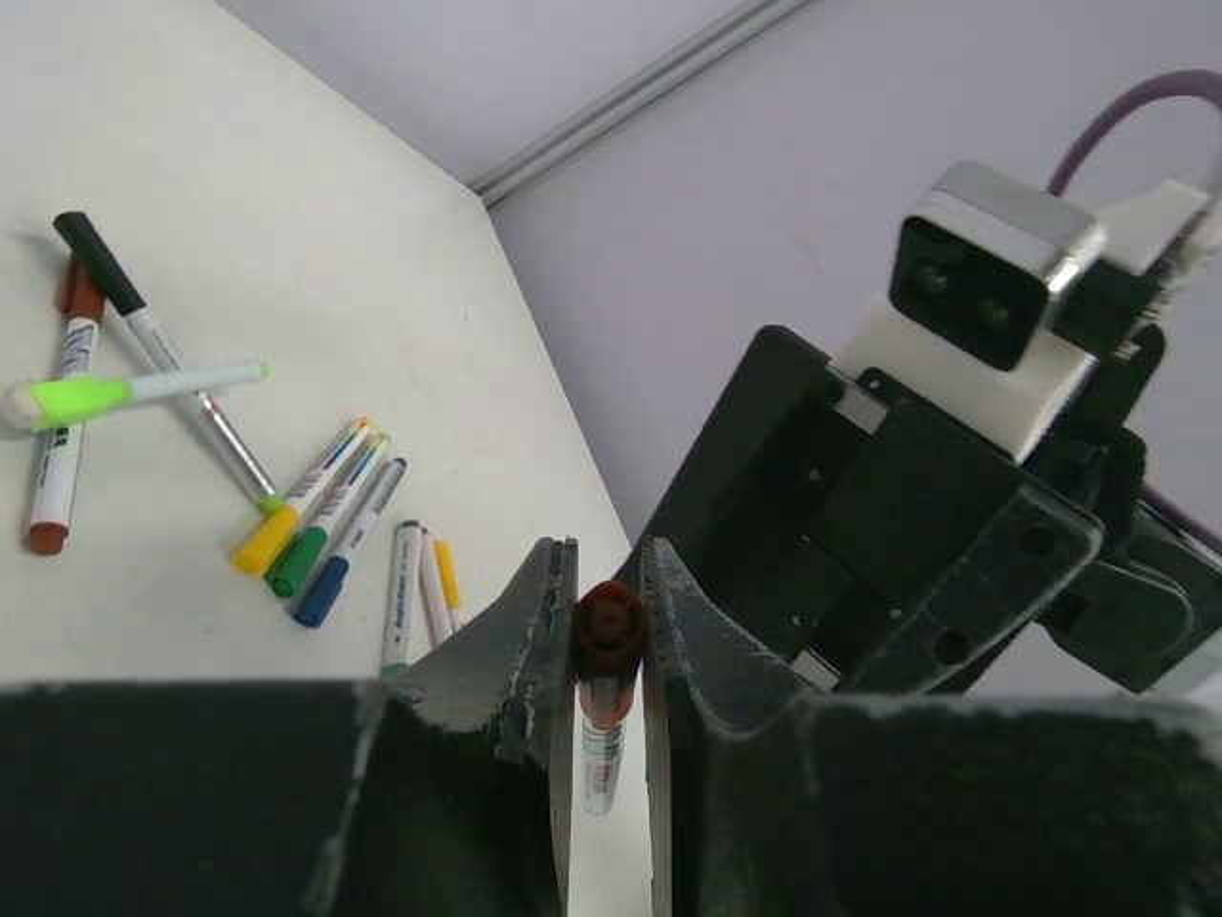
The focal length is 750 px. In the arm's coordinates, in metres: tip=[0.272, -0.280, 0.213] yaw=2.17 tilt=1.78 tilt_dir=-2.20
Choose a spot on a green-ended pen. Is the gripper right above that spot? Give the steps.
Green-ended pen: pixel (291, 572)
Spot straight below the gripper: (1, 869)
Gap right in the image ≈ 0.014 m
Gap up in the image ≈ 0.141 m
Image right, in the arm's axes = (cos(yaw), sin(yaw)) = (cos(2.17), sin(2.17)) = (-0.564, 0.826)
Image up, in the arm's axes = (-sin(yaw), cos(yaw)) = (-0.826, -0.564)
Move = gap right * image right + gap up * image up = 0.014 * (-0.564, 0.826) + 0.141 * (-0.826, -0.564) = (-0.124, -0.068) m
New position = tip + move = (0.272, -0.280) + (-0.124, -0.068) = (0.148, -0.348) m
Length of the move = sqrt((-0.124)^2 + (-0.068)^2) = 0.141 m
Lined up (within 0.02 m)? 0.141 >= 0.02, so no
